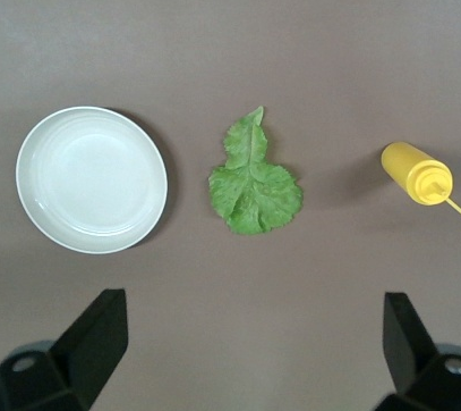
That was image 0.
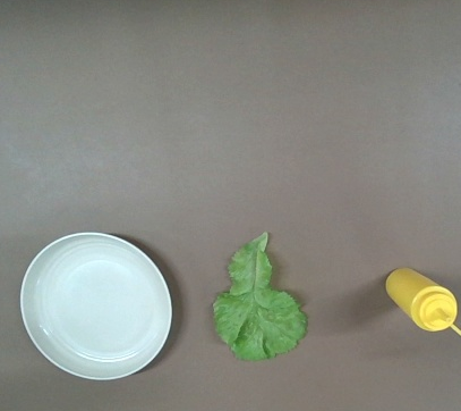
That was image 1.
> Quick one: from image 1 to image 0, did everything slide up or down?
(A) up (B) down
(A) up
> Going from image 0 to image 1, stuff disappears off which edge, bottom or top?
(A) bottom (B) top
(A) bottom
